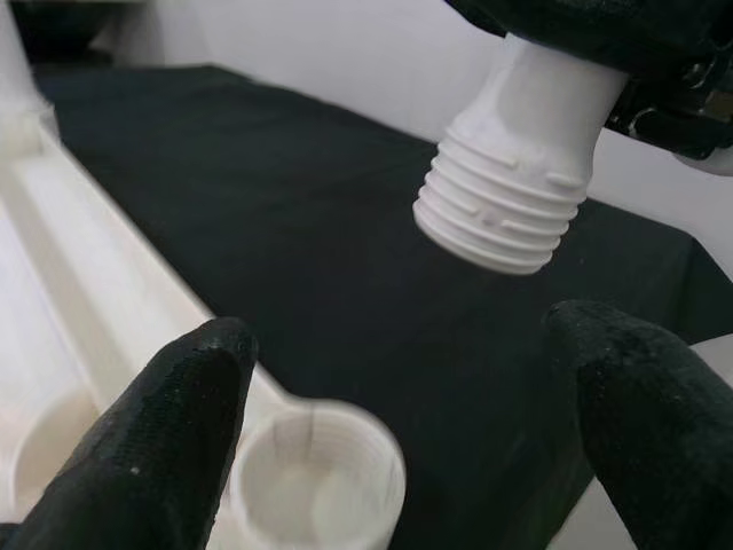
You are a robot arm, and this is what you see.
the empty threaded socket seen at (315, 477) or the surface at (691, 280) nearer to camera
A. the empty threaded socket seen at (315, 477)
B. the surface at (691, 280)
A

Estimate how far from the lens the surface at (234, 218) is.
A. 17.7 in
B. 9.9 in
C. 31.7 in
A

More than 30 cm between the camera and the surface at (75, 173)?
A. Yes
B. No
A

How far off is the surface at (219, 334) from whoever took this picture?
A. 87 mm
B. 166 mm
A

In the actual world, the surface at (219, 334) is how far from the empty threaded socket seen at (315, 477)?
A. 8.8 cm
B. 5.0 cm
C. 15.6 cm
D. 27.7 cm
C

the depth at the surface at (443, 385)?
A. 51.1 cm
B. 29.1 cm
B

